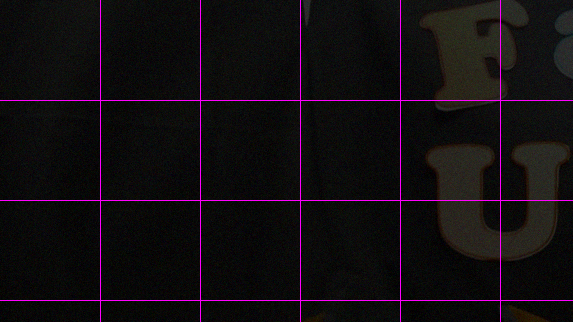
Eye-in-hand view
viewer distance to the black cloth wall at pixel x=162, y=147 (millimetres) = 571
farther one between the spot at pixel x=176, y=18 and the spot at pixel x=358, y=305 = spot at pixel x=358, y=305
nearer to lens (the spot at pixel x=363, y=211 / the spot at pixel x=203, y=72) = spot at pixel x=203, y=72
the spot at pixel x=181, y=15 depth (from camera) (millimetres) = 606
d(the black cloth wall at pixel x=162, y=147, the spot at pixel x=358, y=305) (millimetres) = 671
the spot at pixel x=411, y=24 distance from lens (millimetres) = 834
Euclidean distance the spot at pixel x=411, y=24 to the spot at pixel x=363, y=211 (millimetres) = 606
